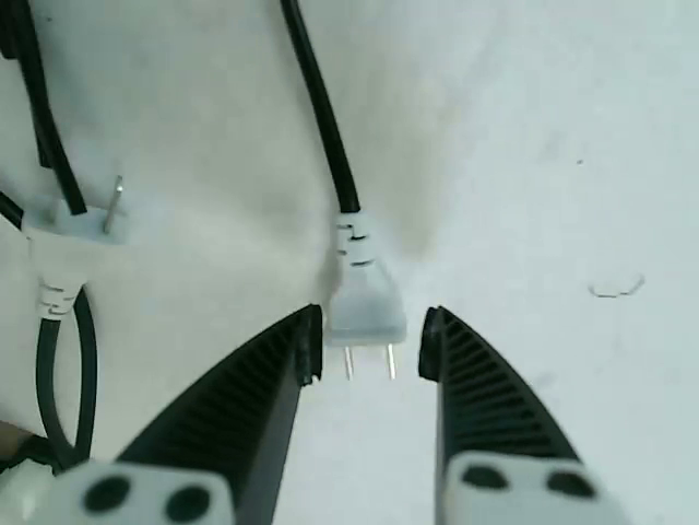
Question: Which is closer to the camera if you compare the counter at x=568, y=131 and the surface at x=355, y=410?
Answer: The counter at x=568, y=131 is closer to the camera.

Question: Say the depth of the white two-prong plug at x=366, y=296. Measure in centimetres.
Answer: It's roughly 13.1 centimetres from the lens.

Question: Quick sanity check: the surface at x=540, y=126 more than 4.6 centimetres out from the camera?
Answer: Yes

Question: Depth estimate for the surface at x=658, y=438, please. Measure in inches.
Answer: The surface at x=658, y=438 sits about 6.2 inches away.

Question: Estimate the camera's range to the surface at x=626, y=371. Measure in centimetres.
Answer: The depth is 14.6 centimetres.

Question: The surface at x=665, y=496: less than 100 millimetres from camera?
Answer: No

